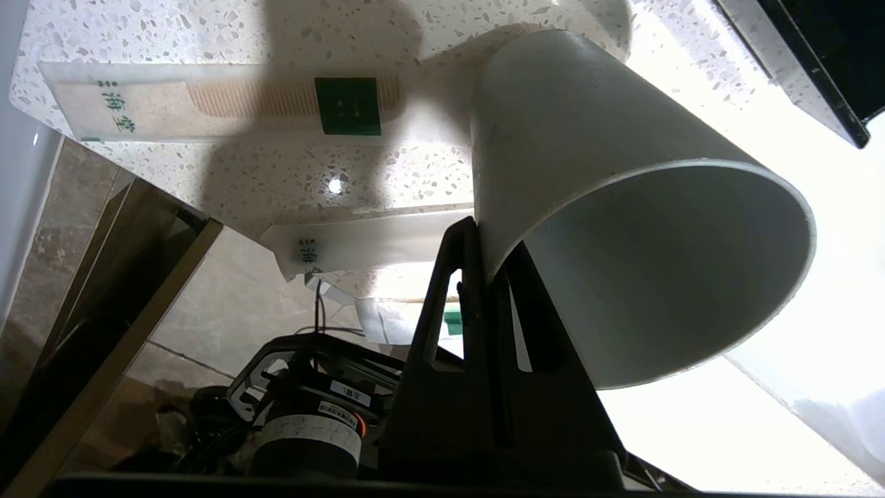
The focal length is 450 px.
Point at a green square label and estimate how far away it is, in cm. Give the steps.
Location: (346, 94)
Endpoints: (319, 106), (377, 106)
Apparent size = 377 - 319 = 58 px
Real size ≈ 2.8 cm
Depth = focal length * real size / apparent size = 450 * 2.8 / 58 = 21.7 cm
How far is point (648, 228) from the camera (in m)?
0.157
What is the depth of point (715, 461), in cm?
44.1
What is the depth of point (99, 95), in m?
0.215
